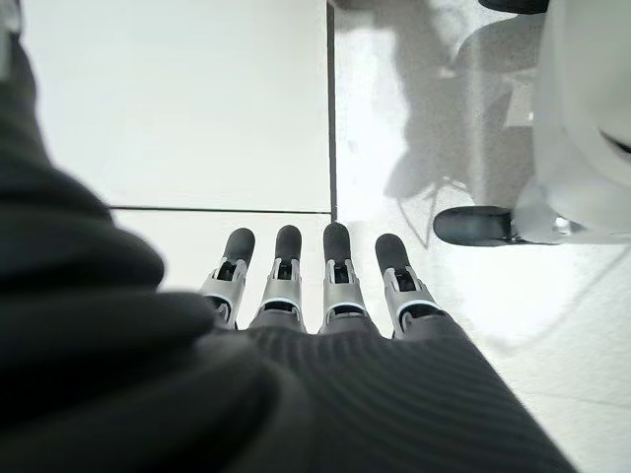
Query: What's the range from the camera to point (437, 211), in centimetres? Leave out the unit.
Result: 51.9
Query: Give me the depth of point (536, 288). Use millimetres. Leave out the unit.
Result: 460
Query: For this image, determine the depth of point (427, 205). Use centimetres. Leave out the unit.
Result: 52.5
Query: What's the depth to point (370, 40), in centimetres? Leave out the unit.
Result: 55.6
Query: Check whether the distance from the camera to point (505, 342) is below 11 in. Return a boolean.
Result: False
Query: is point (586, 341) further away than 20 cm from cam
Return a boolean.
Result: True
